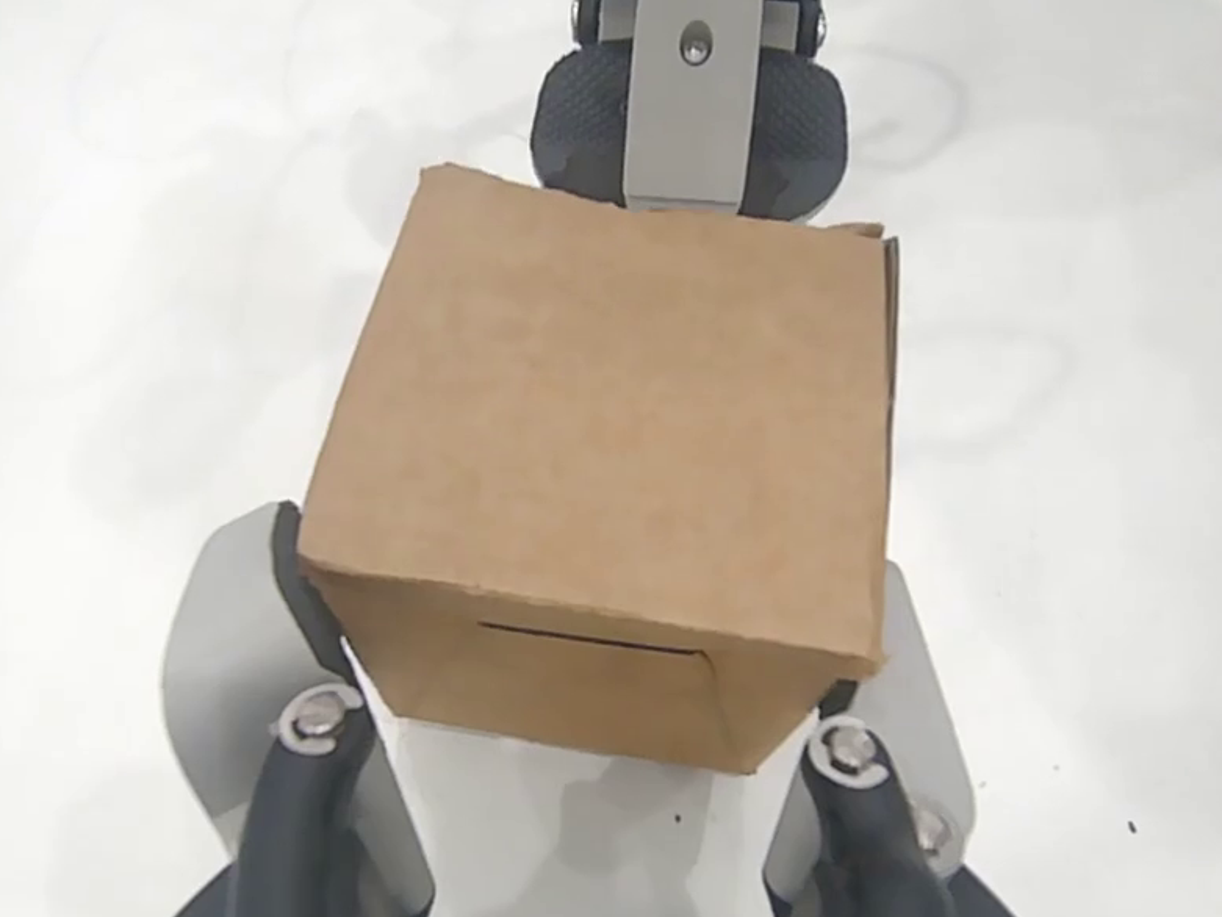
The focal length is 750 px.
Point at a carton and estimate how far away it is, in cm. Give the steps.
Position in the image: (607, 462)
Edge pixels: (328, 429), (887, 515)
Size in the image = sqrt((887 - 328)^2 + (515 - 429)^2) = 566 px
True size: about 7.6 cm
Distance from the camera = focal length * true size / size in the image = 750 * 7.6 / 566 = 10.1 cm
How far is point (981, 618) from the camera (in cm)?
17.9
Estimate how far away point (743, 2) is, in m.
0.110
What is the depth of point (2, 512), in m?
0.198
